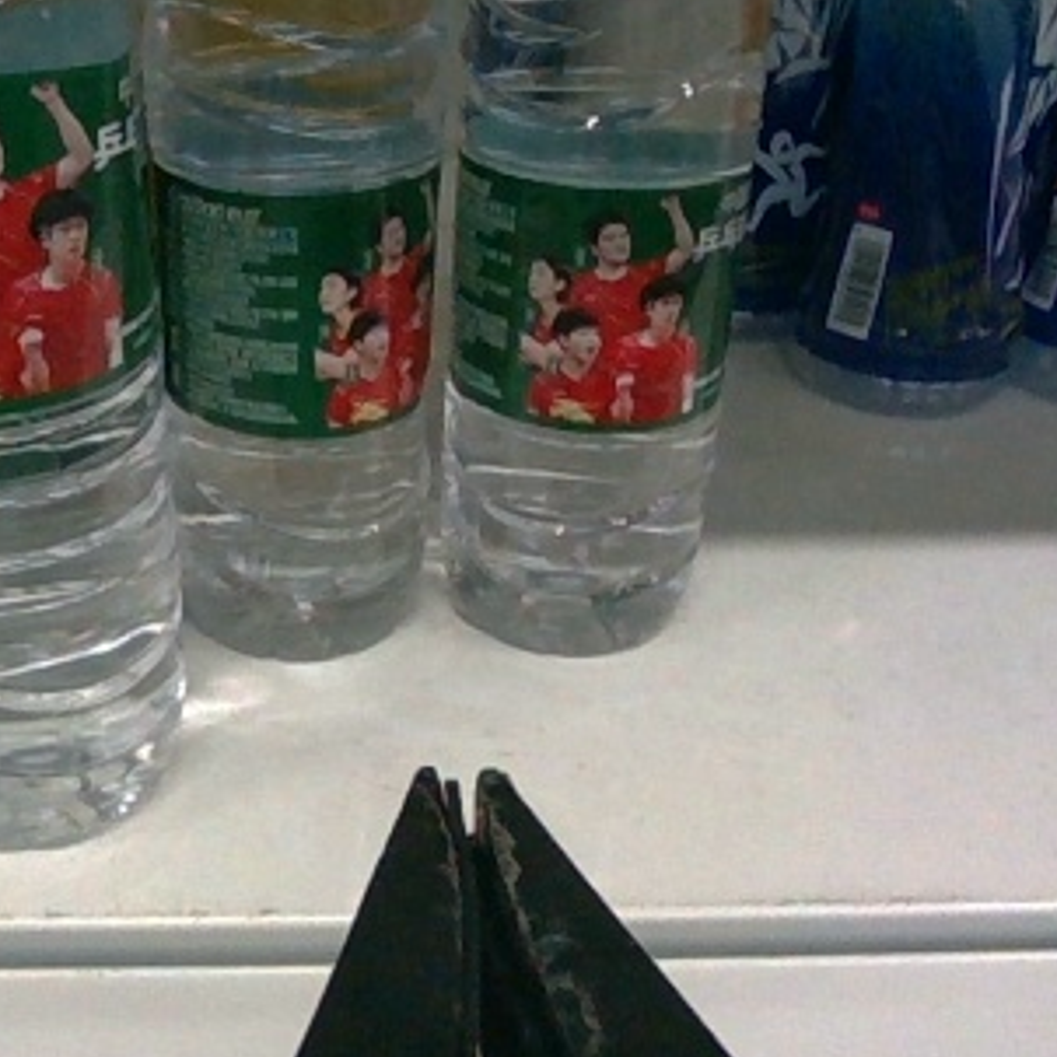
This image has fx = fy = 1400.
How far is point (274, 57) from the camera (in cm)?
26.6
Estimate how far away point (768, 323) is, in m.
0.498
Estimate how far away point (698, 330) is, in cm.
29.4
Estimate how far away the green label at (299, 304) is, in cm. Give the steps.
Actual size ≈ 5.1 cm
Endpoints: (299, 197), (299, 435)
Size in the image = 435 − 197 = 238 px
Depth = focal length × actual size ÷ size in the image = 1400 × 5.1 ÷ 238 = 30.0 cm
